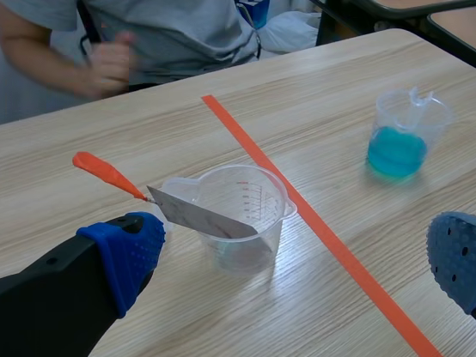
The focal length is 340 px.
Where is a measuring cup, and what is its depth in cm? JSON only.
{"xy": [408, 129], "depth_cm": 40.1}
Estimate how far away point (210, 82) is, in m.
0.579
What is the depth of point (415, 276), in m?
0.373
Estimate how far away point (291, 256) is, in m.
0.378
